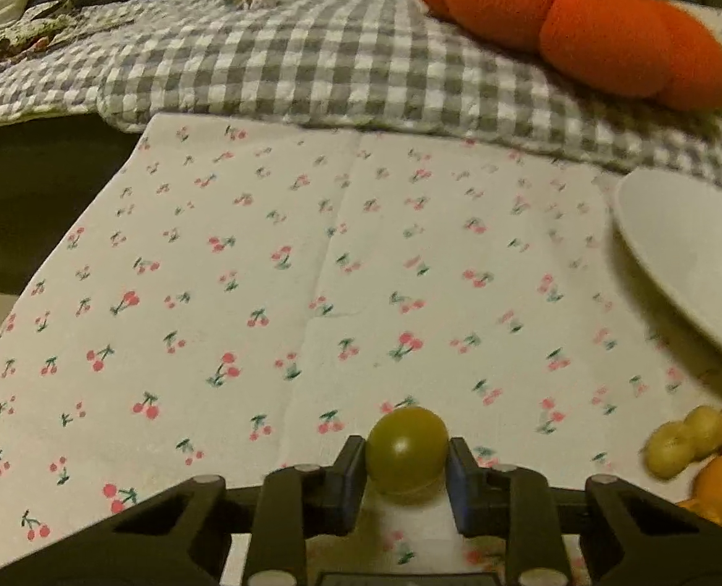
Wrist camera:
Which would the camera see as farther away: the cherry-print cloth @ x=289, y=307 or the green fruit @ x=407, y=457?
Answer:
the cherry-print cloth
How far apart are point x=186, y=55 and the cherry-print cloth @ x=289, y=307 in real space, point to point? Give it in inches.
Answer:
roughly 11.5 inches
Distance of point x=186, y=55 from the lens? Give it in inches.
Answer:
roughly 14.4 inches
